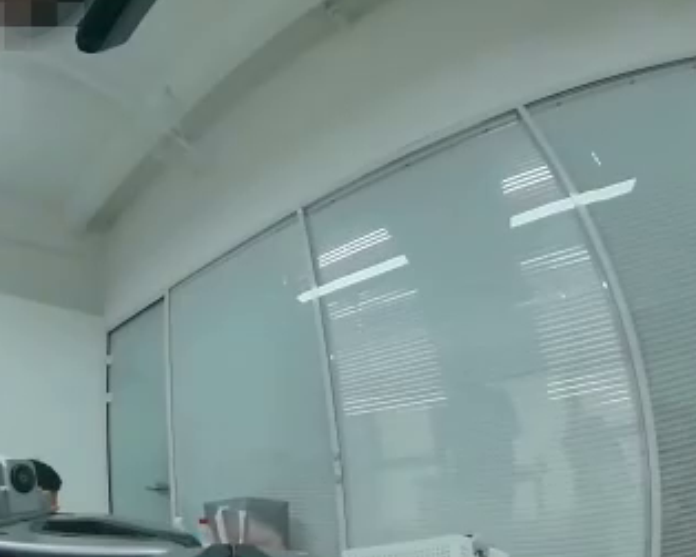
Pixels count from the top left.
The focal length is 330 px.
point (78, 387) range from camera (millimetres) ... 1954
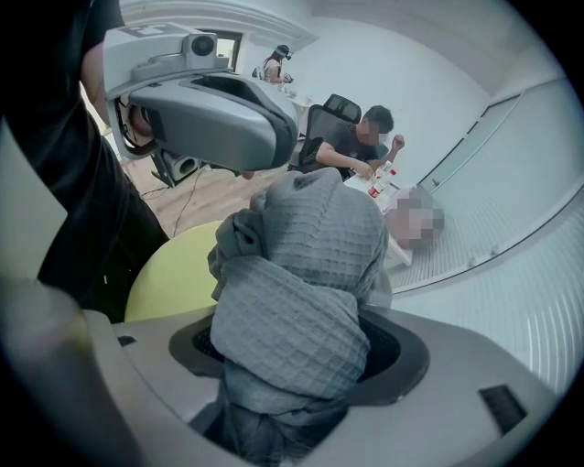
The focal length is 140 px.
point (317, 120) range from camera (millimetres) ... 1023
